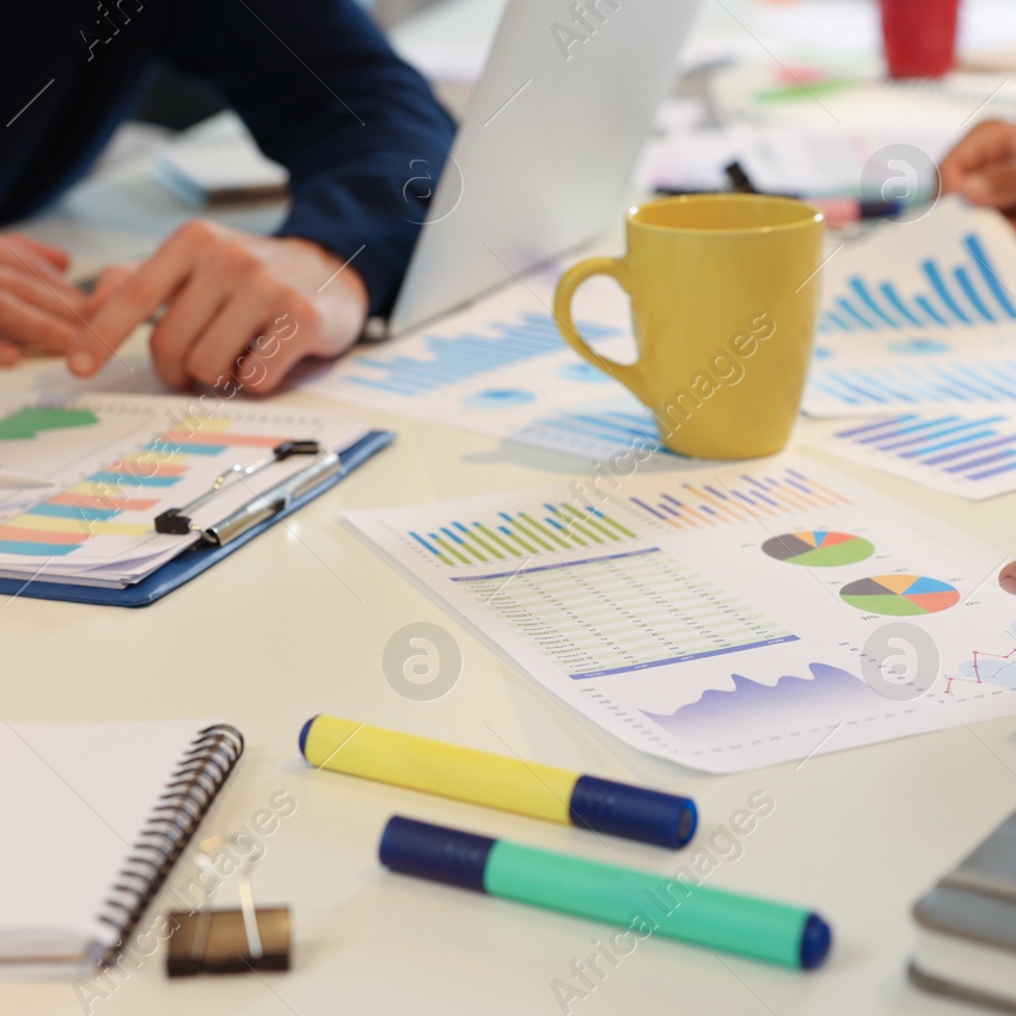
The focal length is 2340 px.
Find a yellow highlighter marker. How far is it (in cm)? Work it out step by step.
Location: (496, 781)
Endpoints: (298, 739), (691, 827)
Size in pixels = √((691 - 298)² + (827 - 739)²) = 403 px
Real size ≈ 11.2 cm
Distance = focal length · real size / size in pixels = 2340 · 11.2 / 403 = 65.0 cm
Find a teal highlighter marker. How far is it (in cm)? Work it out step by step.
Location: (607, 894)
Endpoints: (381, 844), (825, 943)
Size in pixels = √((825 - 381)² + (943 - 844)²) = 455 px
Real size ≈ 11.8 cm
Distance = focal length · real size / size in pixels = 2340 · 11.8 / 455 = 60.7 cm
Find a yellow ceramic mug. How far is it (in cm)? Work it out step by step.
Location: (715, 318)
Endpoints: (712, 194), (716, 458)
Size in pixels = √((716 - 712)² + (458 - 194)²) = 264 px
Real size ≈ 9.6 cm
Distance = focal length · real size / size in pixels = 2340 · 9.6 / 264 = 85.1 cm
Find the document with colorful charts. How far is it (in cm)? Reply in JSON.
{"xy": [758, 609], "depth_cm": 74.6}
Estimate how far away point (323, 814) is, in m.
0.65
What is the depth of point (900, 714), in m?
0.69
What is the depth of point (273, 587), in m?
0.77
